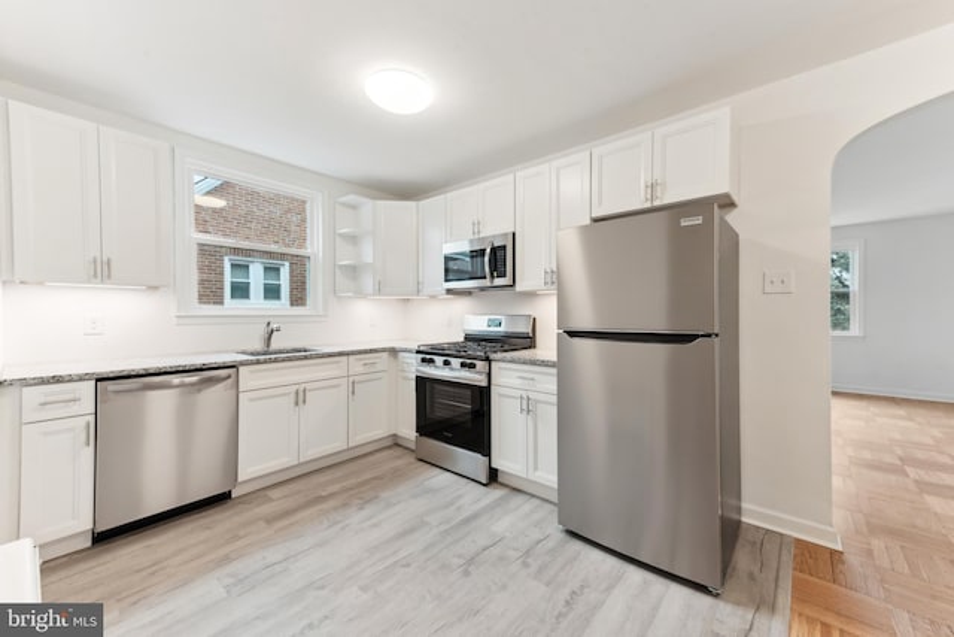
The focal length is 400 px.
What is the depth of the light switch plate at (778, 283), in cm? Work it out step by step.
Opposite edges: (762, 282), (793, 282)
Actual span ≈ 17.4 cm
Span in the image = 793 - 762 = 31 px
Distance = focal length * actual span / span in the image = 400 * 17.4 / 31 = 224.5 cm
